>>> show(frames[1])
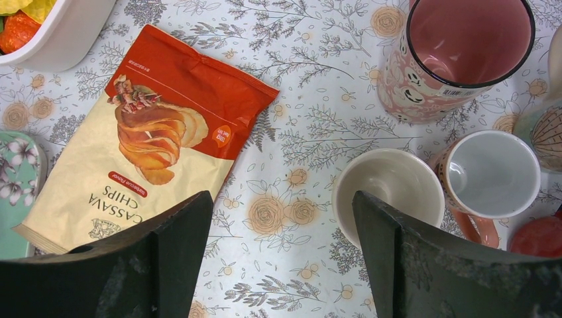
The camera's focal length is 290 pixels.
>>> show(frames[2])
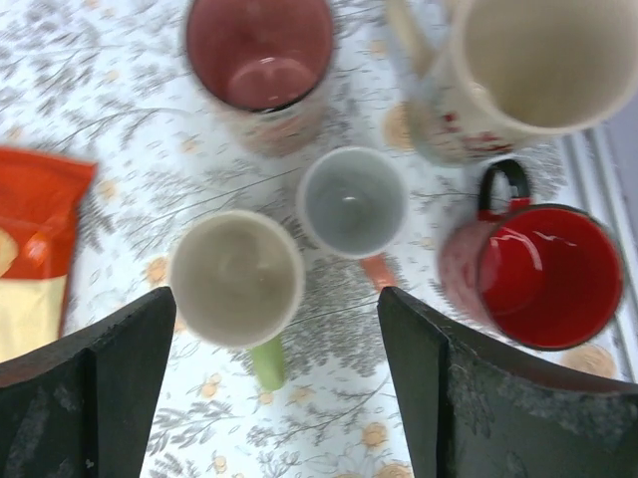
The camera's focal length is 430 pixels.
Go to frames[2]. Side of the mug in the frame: right.
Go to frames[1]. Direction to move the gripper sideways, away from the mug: left.
